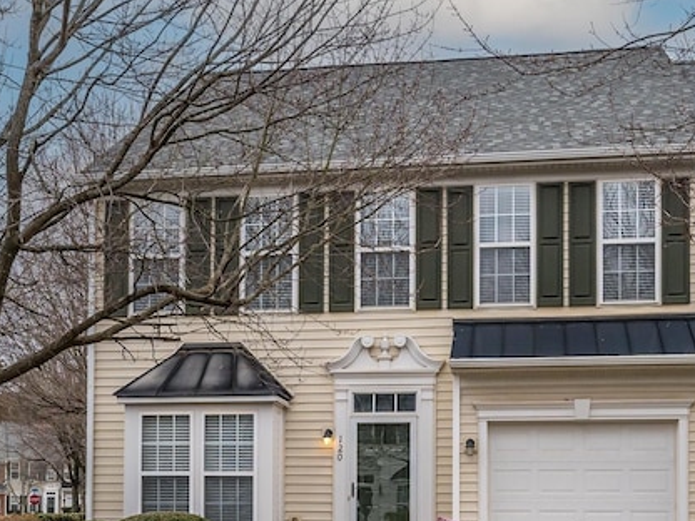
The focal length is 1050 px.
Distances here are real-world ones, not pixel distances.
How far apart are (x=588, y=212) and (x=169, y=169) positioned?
5.40 meters

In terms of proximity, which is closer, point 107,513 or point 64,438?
point 107,513

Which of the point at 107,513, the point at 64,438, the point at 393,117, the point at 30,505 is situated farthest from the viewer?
the point at 30,505

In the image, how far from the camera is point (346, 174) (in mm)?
10750

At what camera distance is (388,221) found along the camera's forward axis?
14.1 meters

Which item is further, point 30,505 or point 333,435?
point 30,505

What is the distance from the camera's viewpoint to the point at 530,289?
13.6m

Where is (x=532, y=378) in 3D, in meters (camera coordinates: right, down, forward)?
(2.35, 1.50, 13.22)

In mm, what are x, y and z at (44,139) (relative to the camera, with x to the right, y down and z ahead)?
(-2501, -996, 8975)

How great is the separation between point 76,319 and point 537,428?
29.5ft

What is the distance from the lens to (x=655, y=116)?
48.3 ft

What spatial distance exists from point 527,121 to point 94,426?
24.2 feet

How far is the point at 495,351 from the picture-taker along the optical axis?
42.8 ft

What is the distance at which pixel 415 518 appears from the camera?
1345cm

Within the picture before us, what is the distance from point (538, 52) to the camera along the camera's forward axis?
39.9 feet

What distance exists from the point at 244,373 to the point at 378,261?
232 centimetres

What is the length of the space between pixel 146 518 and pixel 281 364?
8.86 feet

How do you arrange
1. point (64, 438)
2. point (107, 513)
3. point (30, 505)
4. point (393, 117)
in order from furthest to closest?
point (30, 505) → point (64, 438) → point (107, 513) → point (393, 117)

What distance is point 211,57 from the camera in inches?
351

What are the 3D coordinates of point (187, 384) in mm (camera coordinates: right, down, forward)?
(-2104, 1648, 14023)

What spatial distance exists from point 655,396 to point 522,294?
2.15 m

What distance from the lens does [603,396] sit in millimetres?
13058
